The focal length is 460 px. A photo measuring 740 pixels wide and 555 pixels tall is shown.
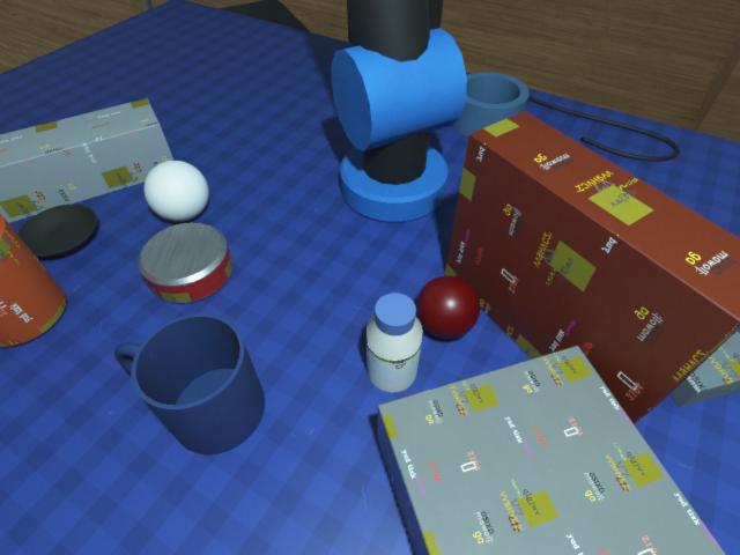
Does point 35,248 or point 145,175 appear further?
point 145,175

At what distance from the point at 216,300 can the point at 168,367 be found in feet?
0.355

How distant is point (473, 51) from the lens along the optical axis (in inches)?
91.17

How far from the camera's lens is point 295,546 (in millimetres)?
320

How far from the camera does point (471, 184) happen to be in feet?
1.240

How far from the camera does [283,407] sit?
385 millimetres

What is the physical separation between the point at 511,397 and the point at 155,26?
37.54 inches

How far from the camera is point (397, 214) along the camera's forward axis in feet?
1.697

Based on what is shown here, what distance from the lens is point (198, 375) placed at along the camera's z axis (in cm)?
39.8

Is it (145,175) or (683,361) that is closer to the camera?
(683,361)

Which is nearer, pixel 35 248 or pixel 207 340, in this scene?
pixel 207 340

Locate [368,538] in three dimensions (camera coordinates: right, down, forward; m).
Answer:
(-0.001, 0.181, 0.322)

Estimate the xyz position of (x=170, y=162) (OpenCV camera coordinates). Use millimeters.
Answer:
(-214, -123, 498)

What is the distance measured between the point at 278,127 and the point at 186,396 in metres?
0.414

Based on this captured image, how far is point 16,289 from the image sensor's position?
0.391 metres

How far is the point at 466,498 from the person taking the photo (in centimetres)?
28.0

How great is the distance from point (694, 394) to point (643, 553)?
15.8cm
